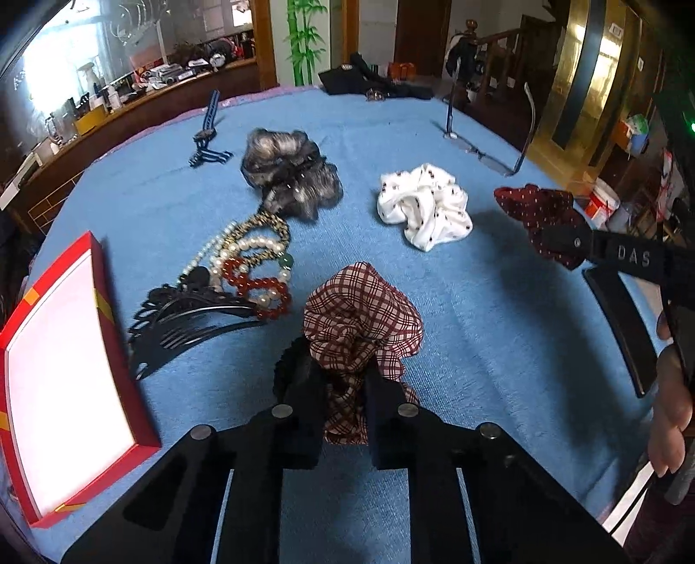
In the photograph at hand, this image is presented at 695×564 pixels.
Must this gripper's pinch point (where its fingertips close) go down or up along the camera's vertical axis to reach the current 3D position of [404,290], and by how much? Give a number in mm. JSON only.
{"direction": "up", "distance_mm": 35}

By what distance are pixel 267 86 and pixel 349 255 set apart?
732mm

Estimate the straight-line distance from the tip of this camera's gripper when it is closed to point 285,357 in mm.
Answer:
43

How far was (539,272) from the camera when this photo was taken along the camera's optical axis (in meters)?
0.21

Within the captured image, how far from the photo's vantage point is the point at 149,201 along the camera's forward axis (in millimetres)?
269

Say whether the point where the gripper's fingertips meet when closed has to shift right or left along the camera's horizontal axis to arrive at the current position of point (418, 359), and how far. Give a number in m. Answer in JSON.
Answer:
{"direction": "right", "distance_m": 0.049}

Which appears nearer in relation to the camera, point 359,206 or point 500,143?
point 359,206

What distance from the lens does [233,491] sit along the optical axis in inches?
1.75

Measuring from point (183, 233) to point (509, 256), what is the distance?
324 millimetres

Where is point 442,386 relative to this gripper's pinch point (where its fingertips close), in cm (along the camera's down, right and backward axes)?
(2.8, 6.4, -2.8)

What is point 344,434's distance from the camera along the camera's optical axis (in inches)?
4.10

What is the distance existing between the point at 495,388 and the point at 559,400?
0.07 m

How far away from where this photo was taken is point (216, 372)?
0.530 ft

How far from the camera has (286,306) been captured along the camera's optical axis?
0.18 m

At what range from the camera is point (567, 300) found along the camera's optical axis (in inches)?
7.57

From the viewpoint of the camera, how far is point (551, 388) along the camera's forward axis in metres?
0.15

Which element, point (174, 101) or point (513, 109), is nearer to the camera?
point (174, 101)

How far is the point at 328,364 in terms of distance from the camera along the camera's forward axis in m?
0.11

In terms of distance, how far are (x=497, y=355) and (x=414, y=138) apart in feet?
1.07

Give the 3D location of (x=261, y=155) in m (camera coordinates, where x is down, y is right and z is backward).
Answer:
(-0.119, -0.074, -0.206)

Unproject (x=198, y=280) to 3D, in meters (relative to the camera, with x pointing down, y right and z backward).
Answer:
(-0.007, -0.100, -0.163)

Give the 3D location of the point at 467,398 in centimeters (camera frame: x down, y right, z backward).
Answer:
(7.1, 8.1, -15.3)

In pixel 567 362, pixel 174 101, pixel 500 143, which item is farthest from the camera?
pixel 174 101

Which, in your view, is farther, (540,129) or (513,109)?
(513,109)

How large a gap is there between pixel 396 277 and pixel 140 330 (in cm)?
19.2

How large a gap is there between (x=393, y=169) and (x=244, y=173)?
0.17 m

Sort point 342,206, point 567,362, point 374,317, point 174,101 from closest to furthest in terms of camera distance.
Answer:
point 374,317 → point 567,362 → point 342,206 → point 174,101
